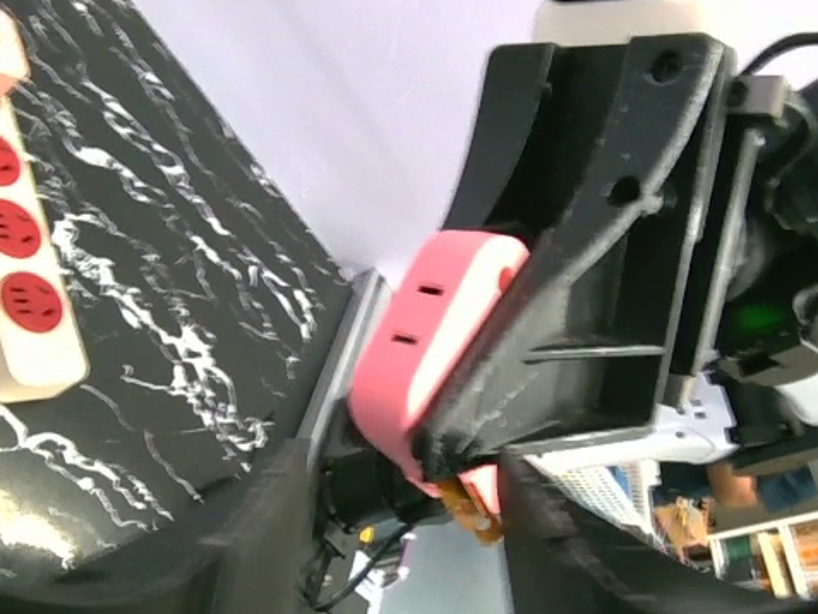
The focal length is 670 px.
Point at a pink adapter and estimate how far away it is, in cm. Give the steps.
Position in the image: (463, 270)
Opposite edges: (387, 455), (473, 232)
Apparent span = sqrt((473 - 387)^2 + (455 - 232)^2) = 239 px
Physical span: about 5.4 cm
Depth = focal length * physical span / apparent span = 670 * 5.4 / 239 = 15.1 cm
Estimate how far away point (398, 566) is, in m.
0.631
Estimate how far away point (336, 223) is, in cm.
76.6
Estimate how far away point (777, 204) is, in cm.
22.7
